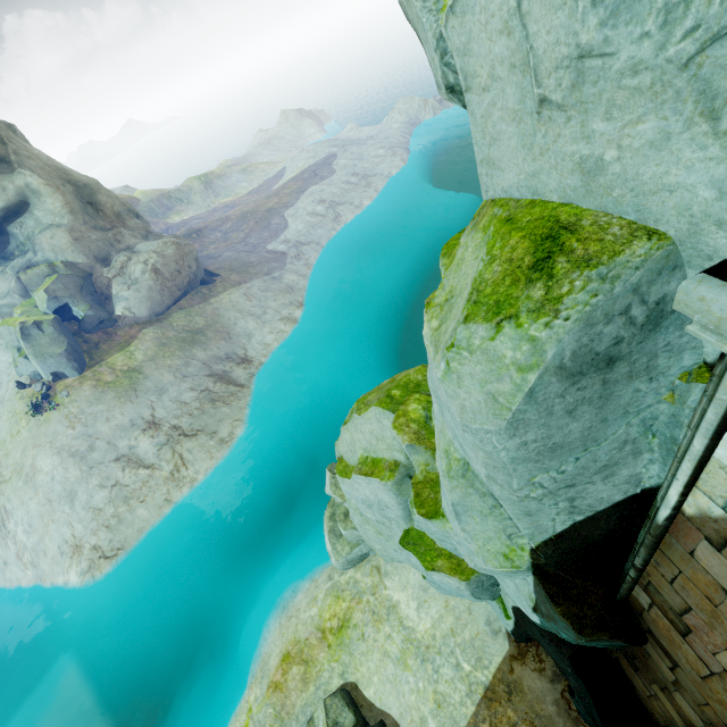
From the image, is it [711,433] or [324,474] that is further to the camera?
[324,474]

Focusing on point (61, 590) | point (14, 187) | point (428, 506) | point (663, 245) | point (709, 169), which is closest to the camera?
point (709, 169)

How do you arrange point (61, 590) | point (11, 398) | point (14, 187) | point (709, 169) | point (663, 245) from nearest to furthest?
point (709, 169), point (663, 245), point (61, 590), point (11, 398), point (14, 187)

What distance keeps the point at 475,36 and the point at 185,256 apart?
109 ft

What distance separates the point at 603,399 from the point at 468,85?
2570mm

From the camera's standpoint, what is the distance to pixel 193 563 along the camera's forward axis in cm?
2108

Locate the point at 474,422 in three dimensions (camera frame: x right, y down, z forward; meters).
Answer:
(0.89, 0.47, 2.93)

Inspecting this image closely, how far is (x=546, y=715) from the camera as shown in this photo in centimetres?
941

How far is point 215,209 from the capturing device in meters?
55.9

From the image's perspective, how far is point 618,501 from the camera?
400 cm

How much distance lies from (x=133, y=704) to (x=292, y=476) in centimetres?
1394

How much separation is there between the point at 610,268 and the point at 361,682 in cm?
1551

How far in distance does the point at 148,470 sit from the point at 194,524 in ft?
14.7

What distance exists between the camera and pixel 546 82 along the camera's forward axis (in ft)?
6.66

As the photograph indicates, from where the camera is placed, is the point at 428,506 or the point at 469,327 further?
the point at 428,506

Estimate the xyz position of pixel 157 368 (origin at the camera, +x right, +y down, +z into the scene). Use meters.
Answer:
(-14.64, 0.36, 25.81)

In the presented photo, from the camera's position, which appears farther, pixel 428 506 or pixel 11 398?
pixel 11 398

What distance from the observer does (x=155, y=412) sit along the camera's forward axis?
24172 mm

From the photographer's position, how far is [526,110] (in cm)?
234

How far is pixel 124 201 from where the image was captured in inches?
1318

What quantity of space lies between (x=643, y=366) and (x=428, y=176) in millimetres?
55878

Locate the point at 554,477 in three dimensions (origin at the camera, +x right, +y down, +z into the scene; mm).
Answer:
(1817, 1084, 3451)

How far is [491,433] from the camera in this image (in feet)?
9.53
